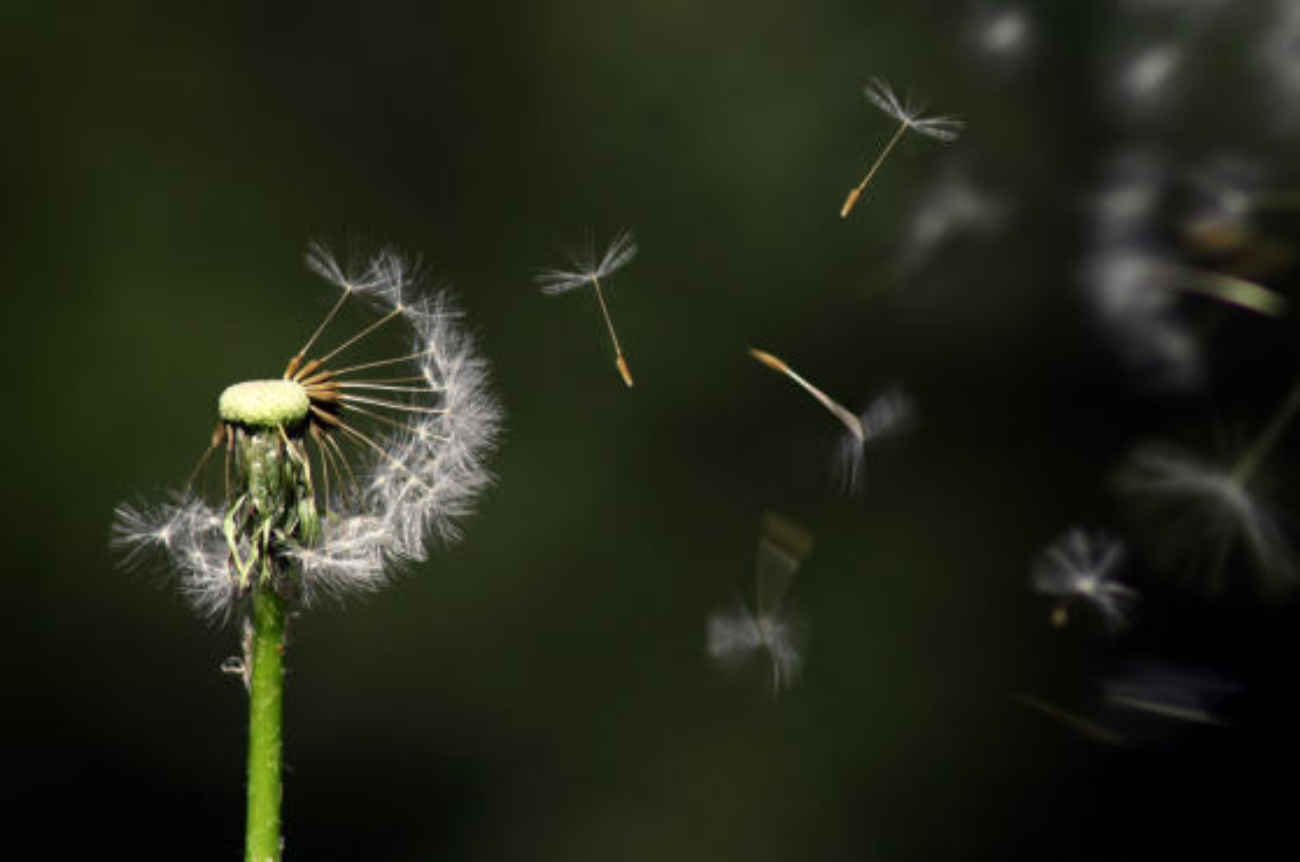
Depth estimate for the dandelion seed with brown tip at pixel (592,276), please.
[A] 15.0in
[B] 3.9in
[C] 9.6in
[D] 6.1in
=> [B] 3.9in
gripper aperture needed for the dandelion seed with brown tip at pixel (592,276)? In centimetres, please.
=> 0.9cm.
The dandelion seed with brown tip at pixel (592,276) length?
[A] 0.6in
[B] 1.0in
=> [A] 0.6in
